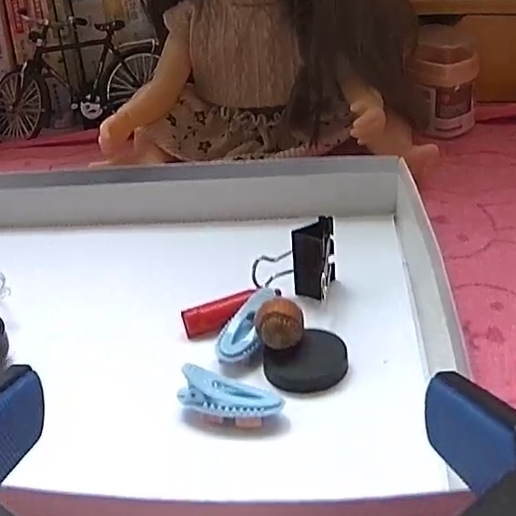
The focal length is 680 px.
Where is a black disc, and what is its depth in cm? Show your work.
Position in the image: (306, 361)
Endpoints: (268, 382), (345, 346)
Size in the image = √((345 - 268)² + (382 - 346)²) = 85 px
Physical size ≈ 3.3 cm
Depth = focal length × physical size / size in the image = 680 × 3.3 / 85 = 26.4 cm
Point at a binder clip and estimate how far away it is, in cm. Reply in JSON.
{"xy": [313, 257], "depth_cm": 29.4}
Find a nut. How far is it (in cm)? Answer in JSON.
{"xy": [278, 320], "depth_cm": 25.6}
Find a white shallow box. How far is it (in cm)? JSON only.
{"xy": [422, 225], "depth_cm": 29.4}
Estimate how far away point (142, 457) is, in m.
0.226
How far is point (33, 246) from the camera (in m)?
0.370
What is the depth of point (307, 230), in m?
0.297
